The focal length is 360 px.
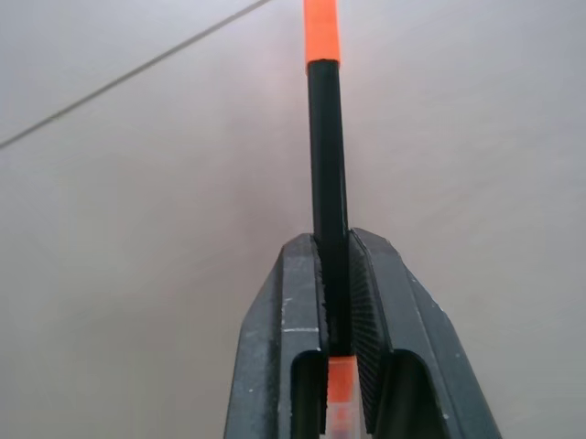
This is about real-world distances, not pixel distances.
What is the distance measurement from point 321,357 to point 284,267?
0.022 meters

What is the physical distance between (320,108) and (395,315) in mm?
57

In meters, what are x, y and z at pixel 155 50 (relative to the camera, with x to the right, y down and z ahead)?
(-0.060, -0.074, 0.153)

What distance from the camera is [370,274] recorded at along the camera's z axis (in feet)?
0.237

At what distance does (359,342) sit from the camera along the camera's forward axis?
7.2cm

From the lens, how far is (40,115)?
0.155m

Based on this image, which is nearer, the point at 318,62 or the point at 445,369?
the point at 445,369

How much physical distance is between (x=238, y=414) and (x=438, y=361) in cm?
3.2

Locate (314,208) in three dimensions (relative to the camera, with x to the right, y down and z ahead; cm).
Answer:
(0.5, -0.4, 9.4)

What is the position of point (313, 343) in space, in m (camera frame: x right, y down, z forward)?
(0.003, 0.020, 0.061)

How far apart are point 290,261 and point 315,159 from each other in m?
0.030

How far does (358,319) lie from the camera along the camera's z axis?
0.075 metres

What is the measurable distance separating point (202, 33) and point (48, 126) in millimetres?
79

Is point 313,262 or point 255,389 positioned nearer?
point 255,389

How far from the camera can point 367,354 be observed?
66mm

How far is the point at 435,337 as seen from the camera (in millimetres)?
61

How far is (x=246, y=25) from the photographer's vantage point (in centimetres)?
14.9

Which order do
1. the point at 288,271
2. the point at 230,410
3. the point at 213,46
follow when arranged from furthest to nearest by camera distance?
the point at 213,46 > the point at 288,271 > the point at 230,410

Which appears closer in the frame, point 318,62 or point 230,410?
point 230,410

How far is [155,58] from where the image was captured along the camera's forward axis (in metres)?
0.153

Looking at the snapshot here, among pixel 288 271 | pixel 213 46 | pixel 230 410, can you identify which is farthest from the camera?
pixel 213 46

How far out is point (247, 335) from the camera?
64mm

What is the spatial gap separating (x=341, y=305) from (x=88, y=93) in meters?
0.143
